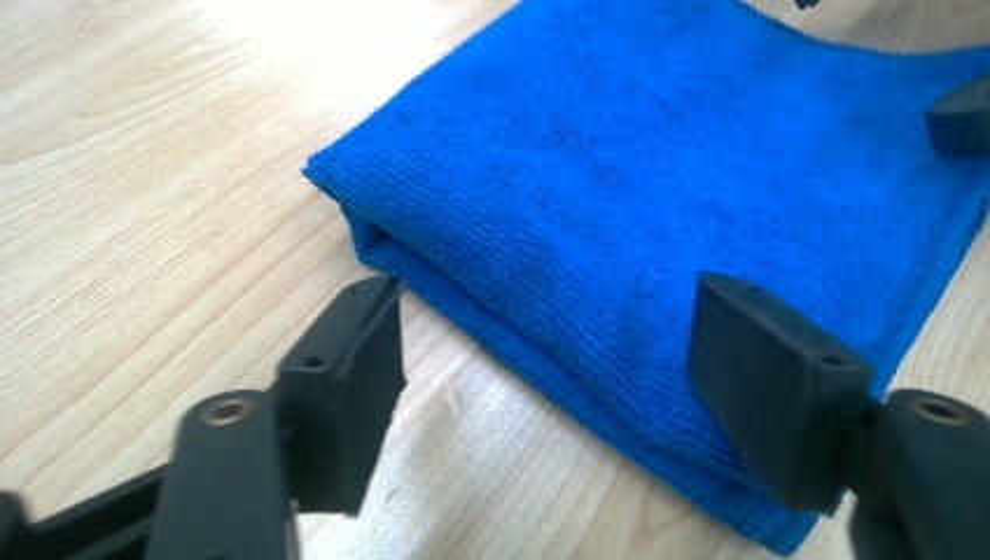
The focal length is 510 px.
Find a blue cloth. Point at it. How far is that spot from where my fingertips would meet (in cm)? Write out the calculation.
Where the fingertips would meet: pixel (538, 313), depth ≈ 11.4 cm
Blue cloth: pixel (640, 143), depth ≈ 14.5 cm
Forward = object depth - fingertip depth = 14.5 - 11.4 = 3.1 cm
Right of the fingertips ≈ 3.2 cm
Down from the fingertips ≈ -4.7 cm
Straight-line distance = sqrt(forward^2 + right^2 + down^2) = sqrt(3.1^2 + 3.2^2 + (-4.7)^2) = 6.5 cm
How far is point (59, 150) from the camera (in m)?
0.180
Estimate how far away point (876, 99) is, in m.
0.157
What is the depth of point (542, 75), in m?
0.147
